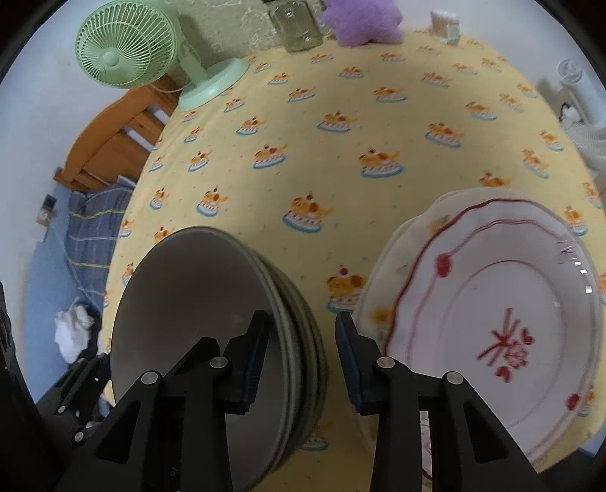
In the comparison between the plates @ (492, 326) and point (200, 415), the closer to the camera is point (200, 415).
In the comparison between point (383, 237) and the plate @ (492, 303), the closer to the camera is the plate @ (492, 303).
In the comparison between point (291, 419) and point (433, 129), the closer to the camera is point (291, 419).
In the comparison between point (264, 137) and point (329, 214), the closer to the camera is point (329, 214).
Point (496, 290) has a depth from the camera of 0.11m.
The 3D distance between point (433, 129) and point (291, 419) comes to 0.26m.
